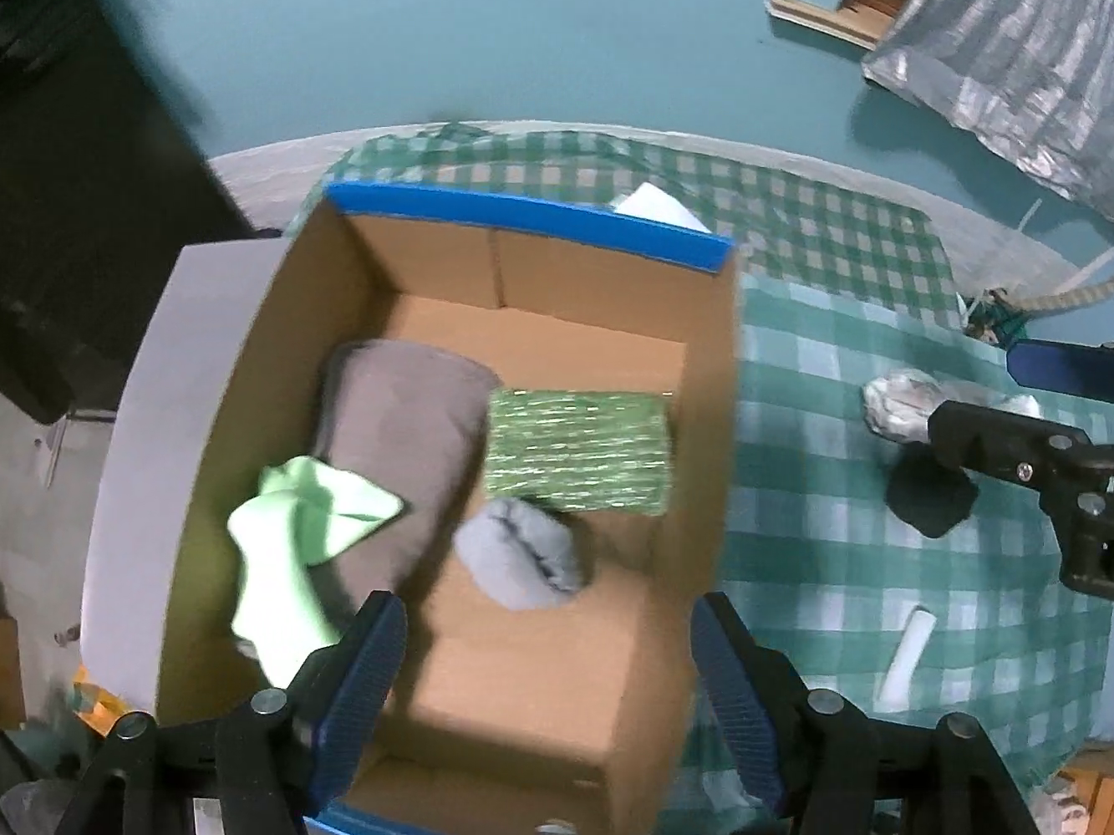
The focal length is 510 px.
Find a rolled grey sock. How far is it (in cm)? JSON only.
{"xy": [520, 553], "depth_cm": 25.5}
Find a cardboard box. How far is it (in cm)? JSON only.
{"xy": [708, 436], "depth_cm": 22.9}
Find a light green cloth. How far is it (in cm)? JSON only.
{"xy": [298, 520], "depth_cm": 22.6}
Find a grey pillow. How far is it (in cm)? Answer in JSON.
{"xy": [407, 436], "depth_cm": 27.7}
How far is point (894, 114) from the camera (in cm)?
57.3
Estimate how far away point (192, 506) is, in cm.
19.5
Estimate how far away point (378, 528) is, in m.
0.247
